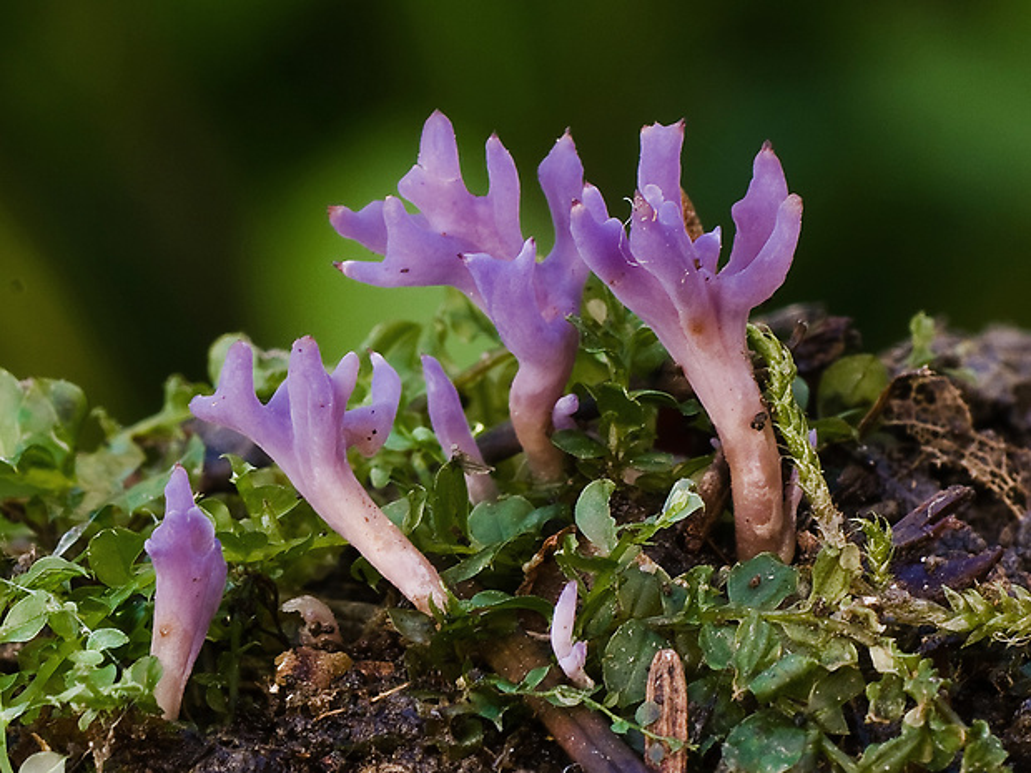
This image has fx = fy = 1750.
1. What's the range from the camera to the small purple mushroom @ (709, 311), in cm?
about 12.0cm
2. Could you estimate how far the fungus cluster @ (536, 343) is from the camera, in cm?
about 12.8cm
3. Is the small green leaf @ (631, 660) less than 6cm away from where the picture was taken? (yes/no)
no
